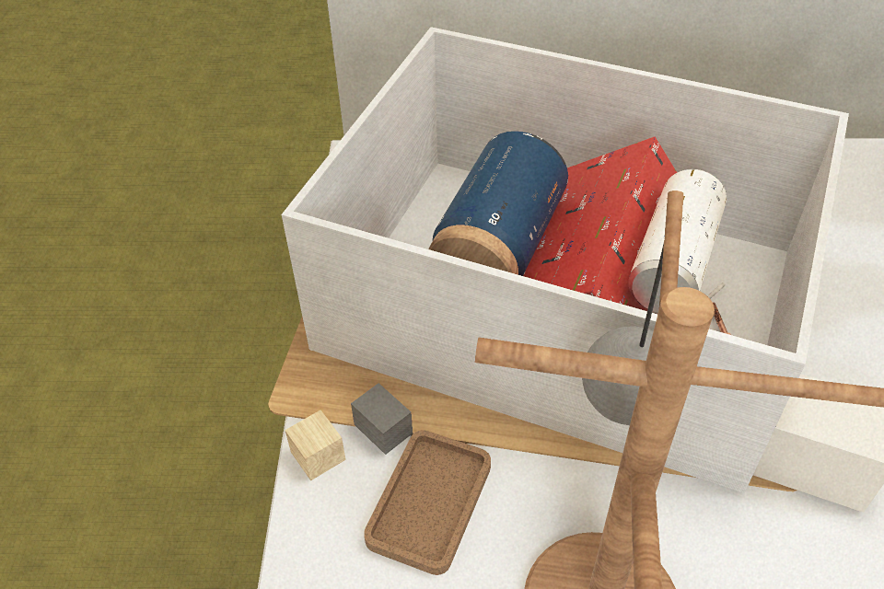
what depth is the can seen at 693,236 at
I'd say 66.7 centimeters.
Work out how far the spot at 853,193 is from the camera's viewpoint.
That's 95.1 centimeters.
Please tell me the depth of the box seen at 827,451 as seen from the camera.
It's roughly 65.8 centimeters from the lens.
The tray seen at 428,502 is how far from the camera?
70.3 centimeters.
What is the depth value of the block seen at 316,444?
70.5 centimeters or so.
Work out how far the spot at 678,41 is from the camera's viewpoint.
It's roughly 110.2 centimeters from the lens.
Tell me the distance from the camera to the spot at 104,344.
202.7 centimeters from the camera.
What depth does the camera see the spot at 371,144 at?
The depth is 79.8 centimeters.
